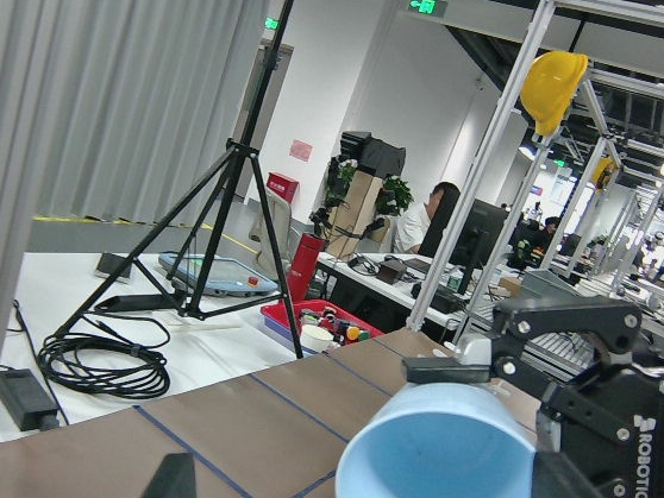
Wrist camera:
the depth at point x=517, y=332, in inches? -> Around 10.0 inches
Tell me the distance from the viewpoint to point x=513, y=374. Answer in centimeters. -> Around 25.6 centimeters
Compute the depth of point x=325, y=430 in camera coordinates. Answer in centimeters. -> Around 84.5 centimeters
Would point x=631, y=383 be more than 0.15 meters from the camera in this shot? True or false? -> True
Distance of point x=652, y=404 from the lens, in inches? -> Around 10.0 inches
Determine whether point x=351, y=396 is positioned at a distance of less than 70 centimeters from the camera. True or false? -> False
